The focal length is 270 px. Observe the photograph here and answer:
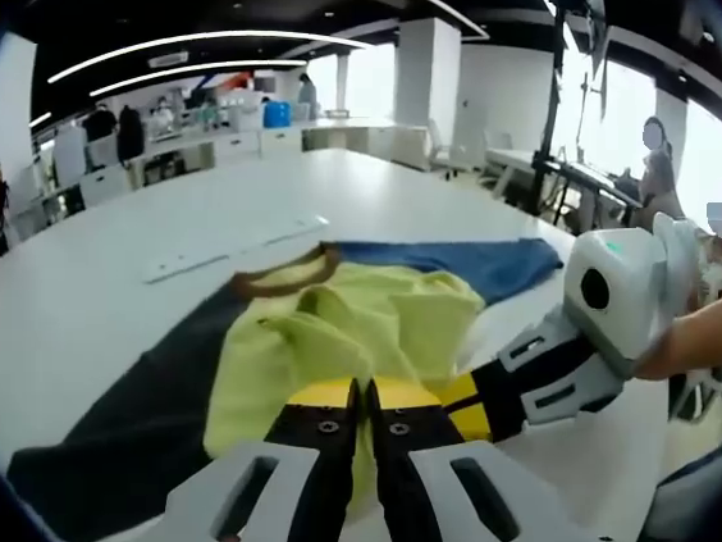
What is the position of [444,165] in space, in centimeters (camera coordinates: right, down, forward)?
(103.0, -128.1, 304.7)

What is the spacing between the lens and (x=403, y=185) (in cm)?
64.5

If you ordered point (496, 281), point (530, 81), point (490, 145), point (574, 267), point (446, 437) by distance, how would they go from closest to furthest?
point (446, 437), point (574, 267), point (496, 281), point (490, 145), point (530, 81)

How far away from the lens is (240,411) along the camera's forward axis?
16.4cm

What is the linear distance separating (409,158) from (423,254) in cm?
309.7

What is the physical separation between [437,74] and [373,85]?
169.0cm

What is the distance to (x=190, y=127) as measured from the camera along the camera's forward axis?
12.670 ft

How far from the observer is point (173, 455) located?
0.121 m

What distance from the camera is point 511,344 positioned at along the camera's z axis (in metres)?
0.159

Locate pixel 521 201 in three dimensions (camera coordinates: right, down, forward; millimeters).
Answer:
(1260, -533, 1813)

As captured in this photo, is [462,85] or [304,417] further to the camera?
[462,85]

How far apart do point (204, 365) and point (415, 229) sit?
0.360 m

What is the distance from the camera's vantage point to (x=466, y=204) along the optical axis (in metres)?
0.568

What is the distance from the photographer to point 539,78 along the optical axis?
8.801ft

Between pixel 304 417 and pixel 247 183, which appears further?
pixel 247 183

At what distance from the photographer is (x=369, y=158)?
0.903 meters

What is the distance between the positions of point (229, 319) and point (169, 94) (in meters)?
6.349

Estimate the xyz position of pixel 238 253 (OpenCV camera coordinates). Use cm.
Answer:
(-16.9, -2.4, 34.8)

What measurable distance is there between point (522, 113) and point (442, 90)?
4.384 ft

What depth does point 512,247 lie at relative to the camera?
15.66 inches

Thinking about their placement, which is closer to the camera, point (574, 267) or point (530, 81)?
point (574, 267)

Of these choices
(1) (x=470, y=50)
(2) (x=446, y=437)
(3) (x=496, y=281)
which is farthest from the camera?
(1) (x=470, y=50)

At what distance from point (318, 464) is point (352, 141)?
312.4 centimetres
